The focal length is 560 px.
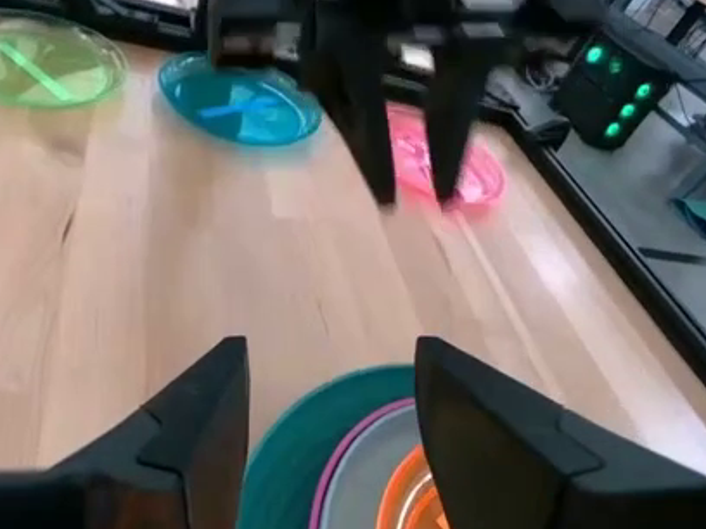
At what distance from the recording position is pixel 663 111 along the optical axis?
385.9cm

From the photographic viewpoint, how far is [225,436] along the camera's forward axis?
7.6 cm

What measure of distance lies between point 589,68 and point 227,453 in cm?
395.3

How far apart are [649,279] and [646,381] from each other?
0.401ft

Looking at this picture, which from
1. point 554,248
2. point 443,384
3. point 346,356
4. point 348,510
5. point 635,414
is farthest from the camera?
point 554,248

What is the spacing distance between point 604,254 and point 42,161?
1.663ft

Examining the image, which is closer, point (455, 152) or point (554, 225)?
point (455, 152)

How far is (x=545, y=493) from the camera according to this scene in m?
0.066

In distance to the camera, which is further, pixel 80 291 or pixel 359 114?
pixel 80 291

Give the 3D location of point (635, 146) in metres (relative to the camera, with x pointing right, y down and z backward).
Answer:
(1.760, -0.744, -3.814)

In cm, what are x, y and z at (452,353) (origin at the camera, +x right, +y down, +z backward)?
(1.6, 1.5, -9.7)

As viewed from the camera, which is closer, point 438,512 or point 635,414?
point 438,512

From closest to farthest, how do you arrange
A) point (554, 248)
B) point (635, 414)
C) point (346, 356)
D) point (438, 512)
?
point (438, 512) < point (346, 356) < point (635, 414) < point (554, 248)

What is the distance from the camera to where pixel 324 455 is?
0.257m

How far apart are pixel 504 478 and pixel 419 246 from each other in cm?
40.0

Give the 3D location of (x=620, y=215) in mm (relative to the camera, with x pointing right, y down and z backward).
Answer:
(1293, -239, -2950)

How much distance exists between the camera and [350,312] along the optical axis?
0.381 m

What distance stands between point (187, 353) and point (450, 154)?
17.5 cm

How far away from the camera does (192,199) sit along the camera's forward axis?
1.324ft

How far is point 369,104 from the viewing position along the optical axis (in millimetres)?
271

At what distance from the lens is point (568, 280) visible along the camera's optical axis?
520 mm

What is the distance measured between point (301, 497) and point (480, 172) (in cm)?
44.8

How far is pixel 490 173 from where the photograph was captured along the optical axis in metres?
0.620
